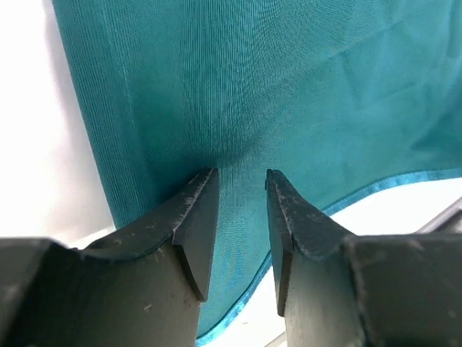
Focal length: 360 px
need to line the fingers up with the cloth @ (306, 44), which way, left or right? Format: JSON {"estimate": "right"}
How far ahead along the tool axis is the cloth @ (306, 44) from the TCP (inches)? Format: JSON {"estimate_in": 1.3}
